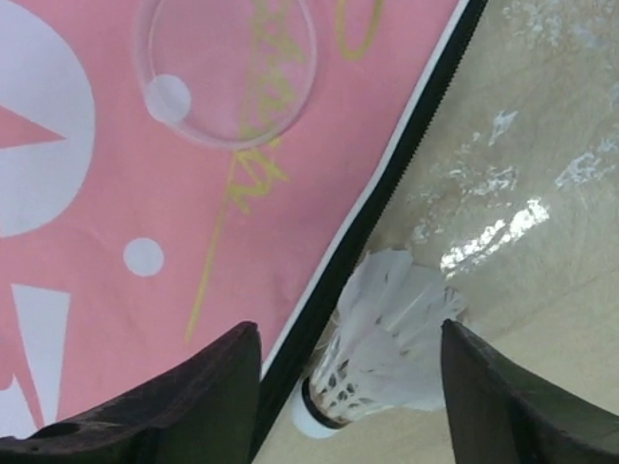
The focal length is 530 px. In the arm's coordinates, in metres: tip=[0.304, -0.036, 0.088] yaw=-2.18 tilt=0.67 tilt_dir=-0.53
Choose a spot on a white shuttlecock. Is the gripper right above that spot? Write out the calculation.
White shuttlecock: at (379, 362)
Going straight down, the gripper lands at: (359, 283)
Gap right in the image ≈ 0.008 m
Gap up in the image ≈ -0.025 m
Image right, in the arm's axes = (cos(yaw), sin(yaw)) = (cos(-2.18), sin(-2.18)) = (-0.572, -0.820)
Image up, in the arm's axes = (-sin(yaw), cos(yaw)) = (0.820, -0.572)
Move = gap right · image right + gap up · image up = 0.008 · (-0.572, -0.820) + (-0.025) · (0.820, -0.572) = (-0.025, 0.008) m
Goal = tip + move = (0.304, -0.036) + (-0.025, 0.008) = (0.279, -0.028) m
Length of the move = √((-0.025)² + 0.008²) = 0.026 m
Lined up (within 0.02 m)? 0.026 ≥ 0.02, so no
